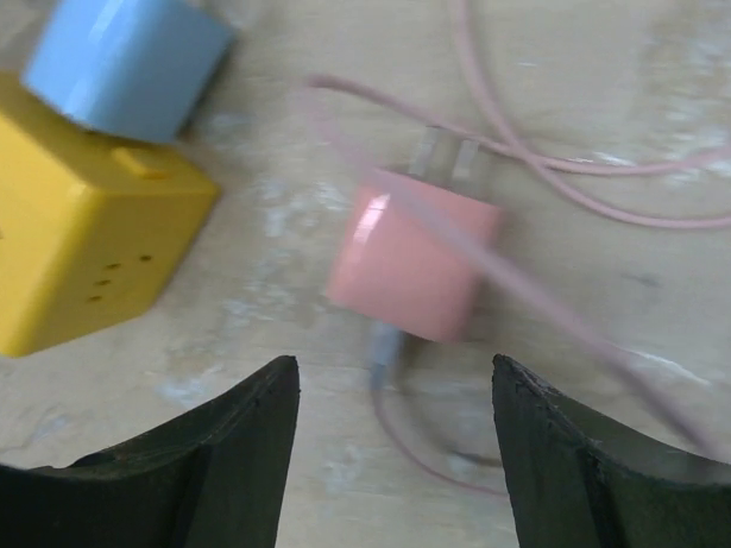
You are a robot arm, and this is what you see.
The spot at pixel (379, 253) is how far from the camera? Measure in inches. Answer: 5.9 in
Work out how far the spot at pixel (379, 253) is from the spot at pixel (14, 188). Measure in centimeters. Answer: 9.5 cm
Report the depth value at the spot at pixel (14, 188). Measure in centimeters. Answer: 13.7 cm
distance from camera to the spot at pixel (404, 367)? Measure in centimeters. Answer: 17.9 cm
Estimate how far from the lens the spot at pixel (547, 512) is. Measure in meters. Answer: 0.091 m
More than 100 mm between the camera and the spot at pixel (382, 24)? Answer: yes
